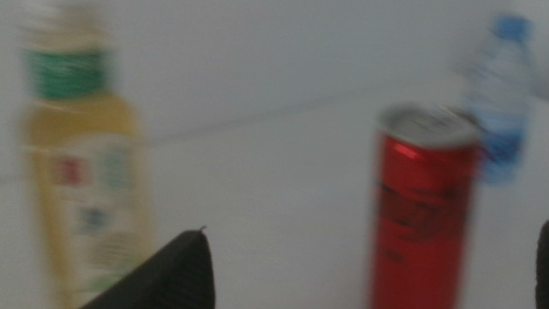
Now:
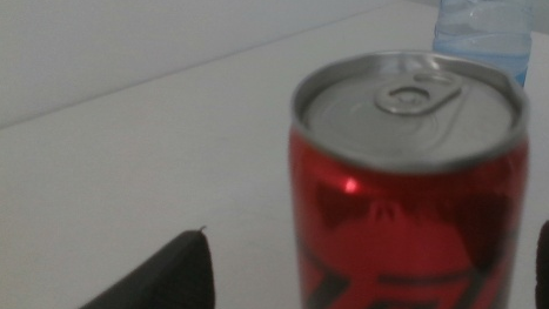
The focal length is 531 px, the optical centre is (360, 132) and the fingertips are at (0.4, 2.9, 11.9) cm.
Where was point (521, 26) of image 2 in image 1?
[522, 97]
